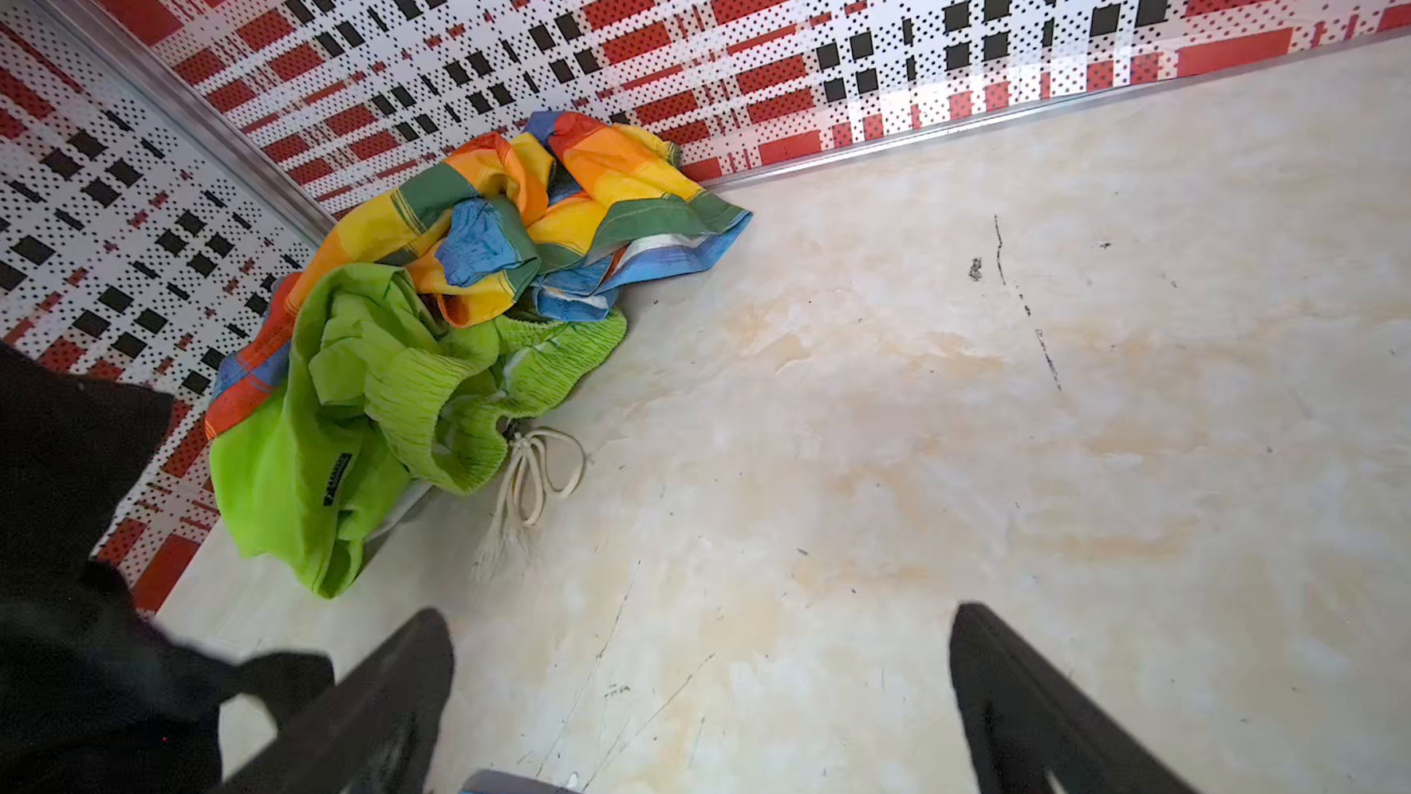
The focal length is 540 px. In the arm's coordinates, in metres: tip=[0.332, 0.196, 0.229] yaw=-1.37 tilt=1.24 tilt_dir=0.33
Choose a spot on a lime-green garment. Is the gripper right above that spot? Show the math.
Lime-green garment: at (396, 396)
Where the gripper would land: (876, 780)
Offset right in the picture ~ -0.253 m
Offset up in the picture ~ 0.191 m
Picture right, in the arm's axes = (cos(yaw), sin(yaw)) = (cos(-1.37), sin(-1.37)) = (0.199, -0.980)
Picture up, in the arm's axes = (-sin(yaw), cos(yaw)) = (0.980, 0.199)
Move = offset right * picture right + offset up * picture up = -0.253 * (0.199, -0.980) + 0.191 * (0.980, 0.199) = (0.137, 0.286) m
New position = tip + move = (0.332, 0.196) + (0.137, 0.286) = (0.469, 0.482) m
Distance to move = sqrt(0.137**2 + 0.286**2) = 0.317 m
Lined up (within 0.02 m)? 0.317 >= 0.02, so no
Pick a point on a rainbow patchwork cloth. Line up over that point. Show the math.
Rainbow patchwork cloth: at (550, 216)
Where the gripper would land: (876, 780)
Offset right in the picture ~ -0.180 m
Offset up in the picture ~ 0.363 m
Picture right, in the arm's axes = (cos(yaw), sin(yaw)) = (cos(-1.37), sin(-1.37)) = (0.199, -0.980)
Picture up, in the arm's axes = (-sin(yaw), cos(yaw)) = (0.980, 0.199)
Move = offset right * picture right + offset up * picture up = -0.180 * (0.199, -0.980) + 0.363 * (0.980, 0.199) = (0.320, 0.249) m
New position = tip + move = (0.332, 0.196) + (0.320, 0.249) = (0.652, 0.445) m
Distance to move = sqrt(0.320**2 + 0.249**2) = 0.405 m
Lined up already (within 0.02 m)? 0.405 >= 0.02, so no
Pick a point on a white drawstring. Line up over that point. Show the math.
White drawstring: at (530, 449)
Where the gripper would land: (876, 780)
Offset right in the picture ~ -0.222 m
Offset up in the picture ~ 0.204 m
Picture right, in the arm's axes = (cos(yaw), sin(yaw)) = (cos(-1.37), sin(-1.37)) = (0.199, -0.980)
Picture up, in the arm's axes = (-sin(yaw), cos(yaw)) = (0.980, 0.199)
Move = offset right * picture right + offset up * picture up = -0.222 * (0.199, -0.980) + 0.204 * (0.980, 0.199) = (0.156, 0.258) m
New position = tip + move = (0.332, 0.196) + (0.156, 0.258) = (0.488, 0.454) m
Distance to move = sqrt(0.156**2 + 0.258**2) = 0.301 m
Lined up already (within 0.02 m)? 0.301 >= 0.02, so no
